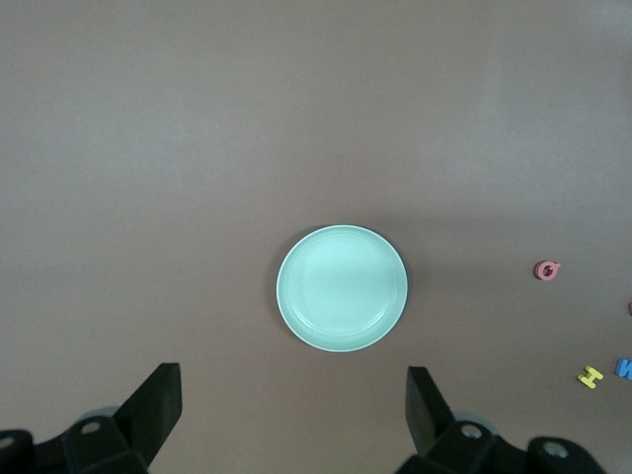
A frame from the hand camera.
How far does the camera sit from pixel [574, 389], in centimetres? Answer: Close to 67.1 centimetres.
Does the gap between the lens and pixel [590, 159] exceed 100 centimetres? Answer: No
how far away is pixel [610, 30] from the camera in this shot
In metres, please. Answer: About 0.571 metres.
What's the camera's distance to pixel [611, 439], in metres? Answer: Looks like 0.694 metres.
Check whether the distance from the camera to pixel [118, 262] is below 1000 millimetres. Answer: Yes
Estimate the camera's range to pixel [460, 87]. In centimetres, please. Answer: About 56.7 centimetres.
